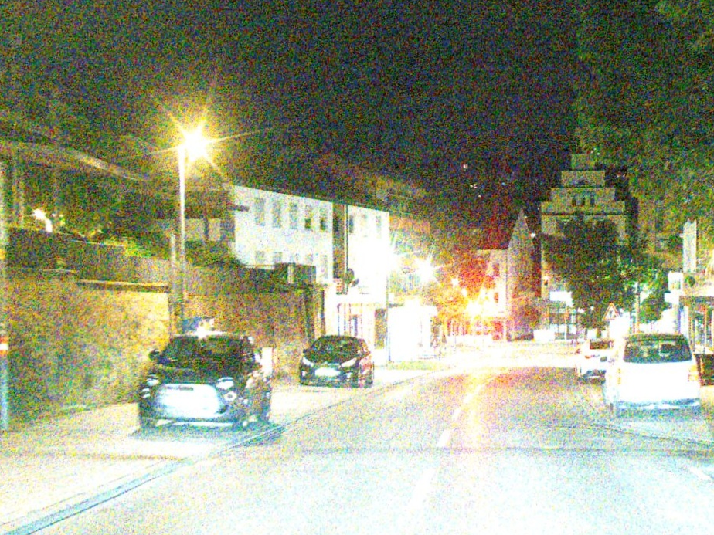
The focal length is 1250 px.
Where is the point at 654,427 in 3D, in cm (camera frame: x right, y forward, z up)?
(511, 2098, -262)

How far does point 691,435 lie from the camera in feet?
63.4

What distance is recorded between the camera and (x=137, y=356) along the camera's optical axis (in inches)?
1135

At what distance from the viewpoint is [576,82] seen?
75.1 ft

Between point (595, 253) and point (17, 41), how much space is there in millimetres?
30542

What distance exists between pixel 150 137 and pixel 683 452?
5779cm

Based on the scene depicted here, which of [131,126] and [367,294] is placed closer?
[131,126]

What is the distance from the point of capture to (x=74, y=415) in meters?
23.3

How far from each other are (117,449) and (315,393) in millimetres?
16553

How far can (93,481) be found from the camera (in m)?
13.1

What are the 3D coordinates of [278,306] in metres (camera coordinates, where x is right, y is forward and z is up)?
(-2.76, 45.47, -1.34)

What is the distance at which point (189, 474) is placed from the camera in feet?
47.6

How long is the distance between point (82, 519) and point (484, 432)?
9.61 meters

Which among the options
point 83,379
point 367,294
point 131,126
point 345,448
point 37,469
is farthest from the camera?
point 367,294

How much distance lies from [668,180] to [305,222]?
57.6 metres

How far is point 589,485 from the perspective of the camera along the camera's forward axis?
12614mm

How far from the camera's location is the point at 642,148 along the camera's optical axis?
2170 centimetres

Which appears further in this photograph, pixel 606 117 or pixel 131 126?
pixel 131 126

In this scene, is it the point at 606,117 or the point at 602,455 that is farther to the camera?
the point at 606,117

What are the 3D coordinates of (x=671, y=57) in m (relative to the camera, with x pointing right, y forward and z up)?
(5.29, 20.76, 3.39)

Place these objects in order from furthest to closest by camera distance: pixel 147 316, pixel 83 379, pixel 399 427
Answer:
pixel 147 316
pixel 83 379
pixel 399 427

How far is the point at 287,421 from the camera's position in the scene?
23.2m

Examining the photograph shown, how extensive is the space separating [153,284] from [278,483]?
2102 cm
